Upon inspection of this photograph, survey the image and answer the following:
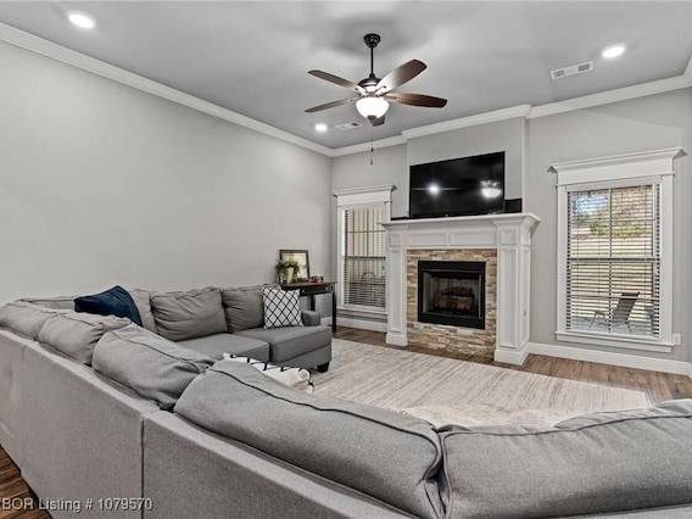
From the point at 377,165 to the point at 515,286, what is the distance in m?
2.89

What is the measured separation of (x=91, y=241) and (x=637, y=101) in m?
5.73

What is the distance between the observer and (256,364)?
60.8 inches

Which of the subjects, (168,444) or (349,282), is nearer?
(168,444)

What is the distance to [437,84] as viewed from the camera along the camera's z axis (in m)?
3.92

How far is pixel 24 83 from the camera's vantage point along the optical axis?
10.2 ft

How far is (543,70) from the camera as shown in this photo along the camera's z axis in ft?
11.8

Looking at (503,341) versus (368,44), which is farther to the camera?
(503,341)

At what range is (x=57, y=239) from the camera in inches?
130

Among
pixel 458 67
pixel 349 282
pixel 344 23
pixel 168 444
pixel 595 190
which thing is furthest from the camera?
pixel 349 282

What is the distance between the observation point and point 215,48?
3291mm

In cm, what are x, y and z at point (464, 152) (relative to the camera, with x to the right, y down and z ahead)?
(159, -142, 498)

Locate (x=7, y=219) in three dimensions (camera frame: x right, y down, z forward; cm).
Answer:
(-268, -31, 303)

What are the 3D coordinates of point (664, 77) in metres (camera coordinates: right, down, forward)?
(3.22, -1.84, 3.73)

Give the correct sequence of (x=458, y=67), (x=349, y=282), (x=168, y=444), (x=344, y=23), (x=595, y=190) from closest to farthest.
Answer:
(x=168, y=444), (x=344, y=23), (x=458, y=67), (x=595, y=190), (x=349, y=282)

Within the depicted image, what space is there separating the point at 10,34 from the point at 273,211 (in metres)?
3.07

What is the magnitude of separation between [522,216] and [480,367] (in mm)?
1736

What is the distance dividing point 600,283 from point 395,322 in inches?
98.4

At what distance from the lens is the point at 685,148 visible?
12.4 feet

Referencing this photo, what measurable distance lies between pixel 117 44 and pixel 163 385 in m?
3.37

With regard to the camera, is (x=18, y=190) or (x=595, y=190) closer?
(x=18, y=190)

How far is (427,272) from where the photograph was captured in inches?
200

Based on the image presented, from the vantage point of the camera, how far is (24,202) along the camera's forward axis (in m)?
3.12
